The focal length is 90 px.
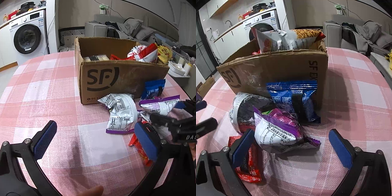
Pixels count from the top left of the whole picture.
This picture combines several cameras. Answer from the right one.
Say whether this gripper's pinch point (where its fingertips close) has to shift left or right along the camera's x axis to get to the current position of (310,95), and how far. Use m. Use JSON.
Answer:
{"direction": "right", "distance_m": 0.024}

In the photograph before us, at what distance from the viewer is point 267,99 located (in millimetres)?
187

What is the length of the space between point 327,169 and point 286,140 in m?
0.090

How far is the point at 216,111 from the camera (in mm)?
226

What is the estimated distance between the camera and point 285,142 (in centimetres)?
9.3

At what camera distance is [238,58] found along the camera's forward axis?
0.130m

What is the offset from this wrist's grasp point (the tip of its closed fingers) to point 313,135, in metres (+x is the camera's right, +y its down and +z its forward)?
(0.037, 0.020, 0.023)

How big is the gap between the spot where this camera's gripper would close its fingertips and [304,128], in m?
0.043

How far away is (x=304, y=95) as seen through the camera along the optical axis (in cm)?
12.2

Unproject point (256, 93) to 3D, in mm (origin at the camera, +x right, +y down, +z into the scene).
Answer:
(-82, -11, 192)

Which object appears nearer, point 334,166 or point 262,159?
point 334,166

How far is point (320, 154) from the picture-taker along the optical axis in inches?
4.93

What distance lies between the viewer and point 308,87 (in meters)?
0.121

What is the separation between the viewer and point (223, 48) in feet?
6.083

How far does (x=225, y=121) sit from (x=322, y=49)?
10.55 inches

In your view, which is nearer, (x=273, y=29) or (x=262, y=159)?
(x=262, y=159)

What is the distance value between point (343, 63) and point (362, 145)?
29.5 cm

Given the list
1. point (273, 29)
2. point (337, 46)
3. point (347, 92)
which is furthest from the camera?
point (273, 29)

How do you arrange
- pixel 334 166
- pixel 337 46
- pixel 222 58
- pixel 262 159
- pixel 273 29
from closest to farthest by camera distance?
pixel 334 166
pixel 262 159
pixel 337 46
pixel 273 29
pixel 222 58

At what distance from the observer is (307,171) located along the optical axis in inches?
4.29

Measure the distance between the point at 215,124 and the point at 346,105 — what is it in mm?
341

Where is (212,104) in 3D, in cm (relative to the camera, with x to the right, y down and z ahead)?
(-31.5, 1.8, 25.5)

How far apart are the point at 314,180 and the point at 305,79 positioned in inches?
6.10

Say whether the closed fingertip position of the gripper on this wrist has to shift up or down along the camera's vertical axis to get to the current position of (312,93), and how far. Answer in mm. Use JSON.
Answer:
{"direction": "up", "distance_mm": 51}

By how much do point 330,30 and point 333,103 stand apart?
146.9cm

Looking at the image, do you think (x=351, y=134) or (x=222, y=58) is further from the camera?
(x=222, y=58)

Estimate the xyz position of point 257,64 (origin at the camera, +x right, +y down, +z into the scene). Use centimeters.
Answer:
(-5.6, -5.2, 12.8)
